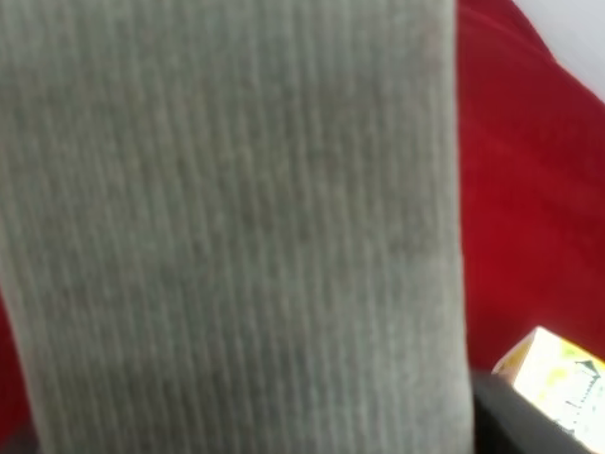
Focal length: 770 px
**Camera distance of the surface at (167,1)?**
7.3cm.

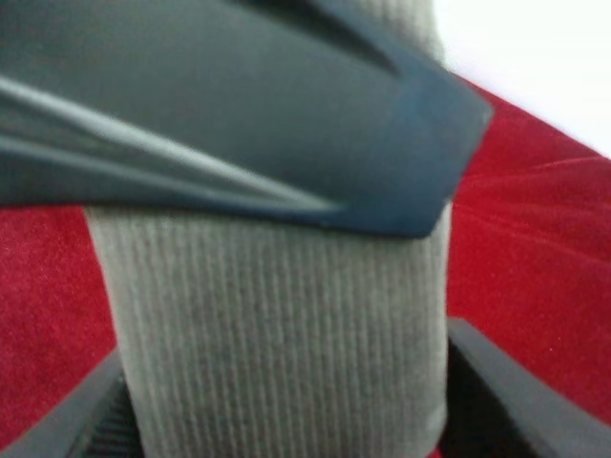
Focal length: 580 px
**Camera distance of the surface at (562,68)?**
46.5cm.

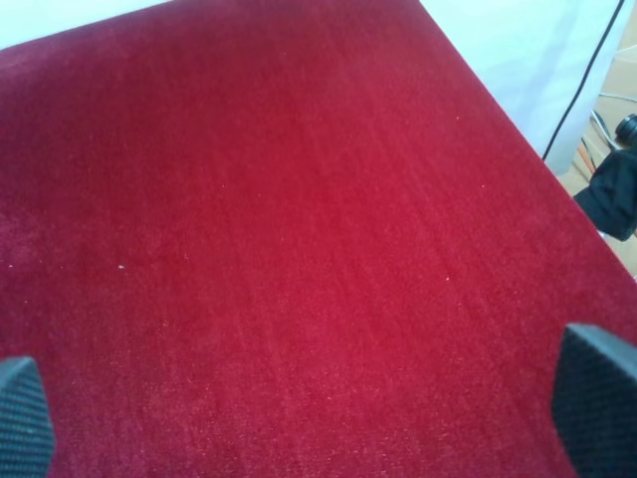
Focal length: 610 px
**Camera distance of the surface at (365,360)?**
38.7cm.

